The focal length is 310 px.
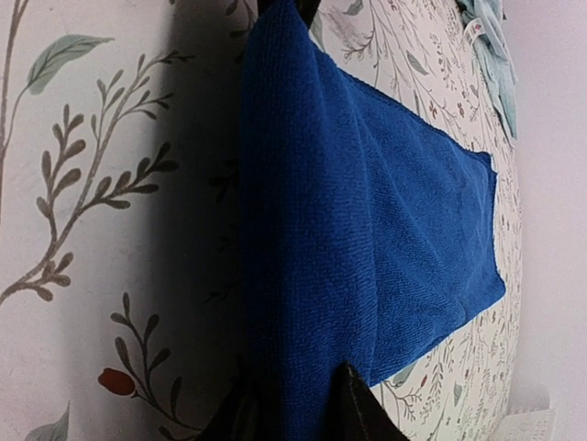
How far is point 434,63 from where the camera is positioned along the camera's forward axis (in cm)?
22.8

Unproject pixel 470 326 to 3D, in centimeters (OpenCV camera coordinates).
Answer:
(15.7, 9.7, 24.0)

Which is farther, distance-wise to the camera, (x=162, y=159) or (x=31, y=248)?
(x=162, y=159)

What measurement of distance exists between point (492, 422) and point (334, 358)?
49.9cm

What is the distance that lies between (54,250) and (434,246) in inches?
6.71

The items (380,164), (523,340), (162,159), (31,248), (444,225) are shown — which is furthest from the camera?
(523,340)

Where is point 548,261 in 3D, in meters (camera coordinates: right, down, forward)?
(0.458, 0.078, 0.435)

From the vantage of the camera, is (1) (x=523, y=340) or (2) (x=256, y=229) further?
(1) (x=523, y=340)

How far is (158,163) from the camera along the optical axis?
0.266 ft

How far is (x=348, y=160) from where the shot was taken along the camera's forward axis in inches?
3.65

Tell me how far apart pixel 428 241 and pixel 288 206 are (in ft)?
0.354

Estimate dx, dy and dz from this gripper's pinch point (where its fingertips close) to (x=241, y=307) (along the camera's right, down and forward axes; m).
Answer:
(-0.018, -0.024, 0.002)

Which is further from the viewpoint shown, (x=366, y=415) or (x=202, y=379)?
(x=202, y=379)

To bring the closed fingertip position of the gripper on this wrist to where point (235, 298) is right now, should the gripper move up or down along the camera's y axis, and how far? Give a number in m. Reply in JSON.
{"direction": "up", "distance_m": 0.027}

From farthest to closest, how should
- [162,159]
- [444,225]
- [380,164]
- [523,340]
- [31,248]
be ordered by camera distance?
[523,340]
[444,225]
[380,164]
[162,159]
[31,248]

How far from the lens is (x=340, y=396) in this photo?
72 millimetres

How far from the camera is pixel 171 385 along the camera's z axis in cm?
7.7

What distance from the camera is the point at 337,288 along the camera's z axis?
82 millimetres

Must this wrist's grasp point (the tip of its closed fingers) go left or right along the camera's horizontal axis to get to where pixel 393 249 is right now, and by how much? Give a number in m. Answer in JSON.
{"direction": "right", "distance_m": 0.043}

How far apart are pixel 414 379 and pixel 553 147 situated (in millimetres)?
532

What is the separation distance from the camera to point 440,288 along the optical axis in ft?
0.528

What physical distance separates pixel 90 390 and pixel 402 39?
0.253m

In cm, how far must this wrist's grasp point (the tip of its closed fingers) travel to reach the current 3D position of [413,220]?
9.3

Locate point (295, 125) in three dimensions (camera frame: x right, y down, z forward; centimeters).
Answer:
(0.0, -2.4, 8.0)

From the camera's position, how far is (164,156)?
8.3cm

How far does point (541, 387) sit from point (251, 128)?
676mm

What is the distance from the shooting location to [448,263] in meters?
0.173
